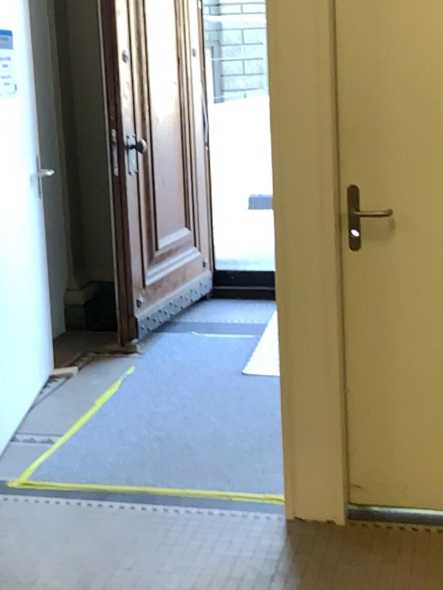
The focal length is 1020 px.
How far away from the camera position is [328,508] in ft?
11.3

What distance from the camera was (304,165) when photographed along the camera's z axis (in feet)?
10.3

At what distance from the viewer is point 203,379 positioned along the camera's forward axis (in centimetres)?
483

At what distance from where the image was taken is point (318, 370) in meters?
3.30

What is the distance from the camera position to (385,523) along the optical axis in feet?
11.2

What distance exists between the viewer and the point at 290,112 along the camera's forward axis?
3126 millimetres

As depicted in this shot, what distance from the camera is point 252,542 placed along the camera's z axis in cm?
330

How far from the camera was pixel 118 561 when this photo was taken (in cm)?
322

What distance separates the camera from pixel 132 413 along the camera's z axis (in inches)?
175
